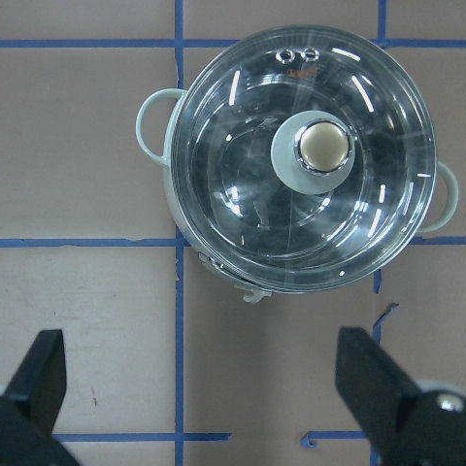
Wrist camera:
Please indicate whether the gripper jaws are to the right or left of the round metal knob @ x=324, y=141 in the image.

left

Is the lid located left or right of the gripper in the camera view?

right

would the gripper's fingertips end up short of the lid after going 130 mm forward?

yep

